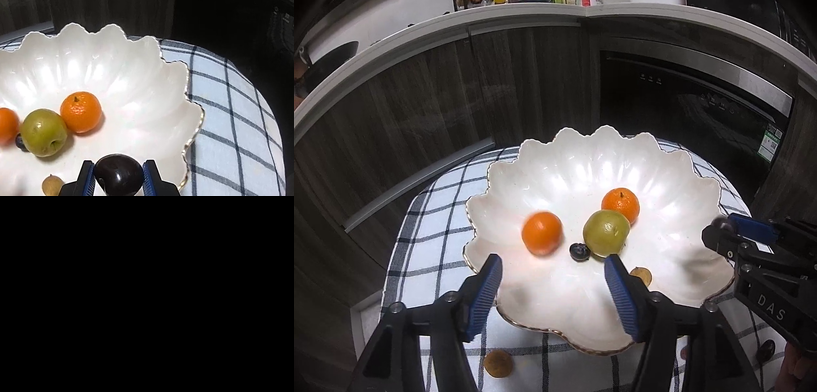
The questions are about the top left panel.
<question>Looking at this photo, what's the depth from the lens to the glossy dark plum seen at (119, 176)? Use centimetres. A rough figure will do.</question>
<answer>10</answer>
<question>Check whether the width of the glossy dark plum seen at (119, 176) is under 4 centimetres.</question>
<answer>Yes</answer>
